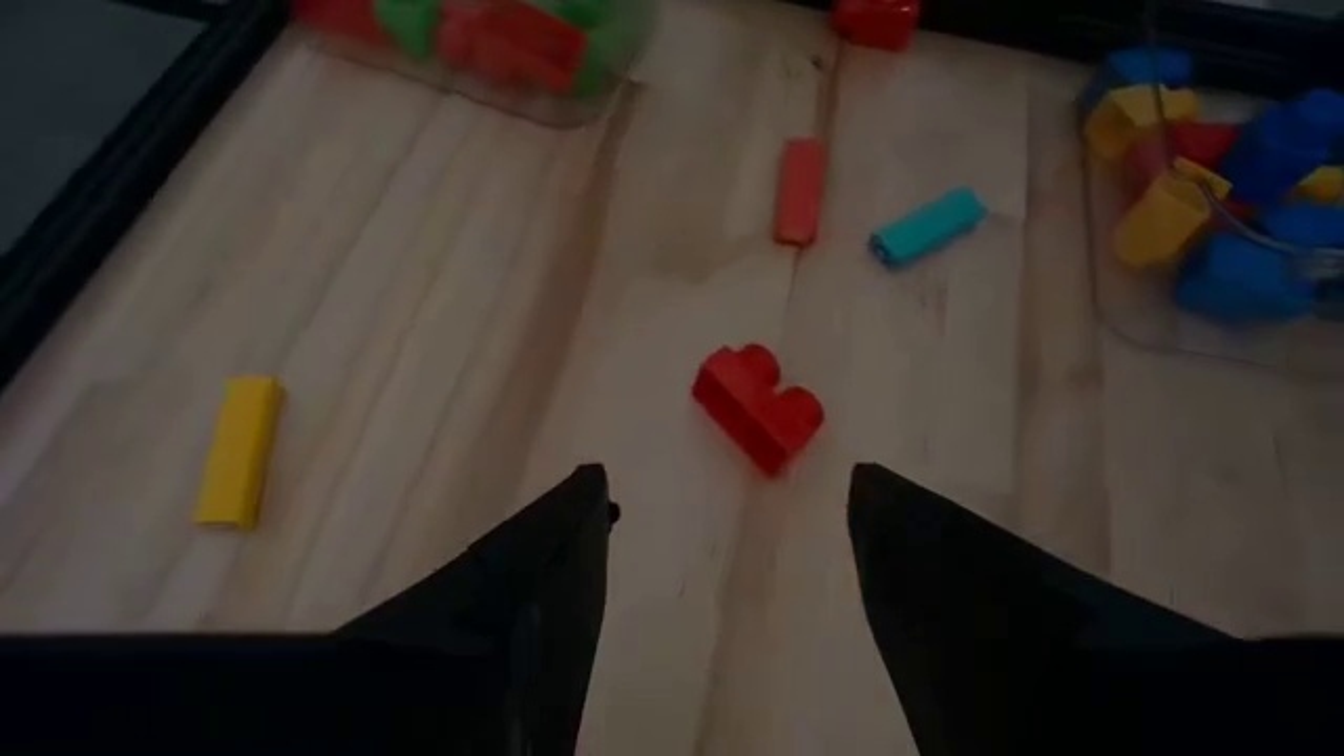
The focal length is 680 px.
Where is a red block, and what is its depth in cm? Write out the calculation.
Position in the image: (771, 418)
Endpoints: (710, 355), (801, 446)
Span in the image = sqrt((801 - 710)^2 + (446 - 355)^2) = 129 px
Physical span: about 6.3 cm
Distance = focal length * physical span / span in the image = 680 * 6.3 / 129 = 33.2 cm
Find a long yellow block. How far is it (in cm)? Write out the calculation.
Position in the image: (244, 427)
Endpoints: (224, 524), (254, 376)
Span in the image = sqrt((254 - 224)^2 + (524 - 376)^2) = 151 px
Physical span: about 7.5 cm
Distance = focal length * physical span / span in the image = 680 * 7.5 / 151 = 33.8 cm
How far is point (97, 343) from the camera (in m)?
0.36
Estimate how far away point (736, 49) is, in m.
0.49
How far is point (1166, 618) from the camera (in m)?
0.06
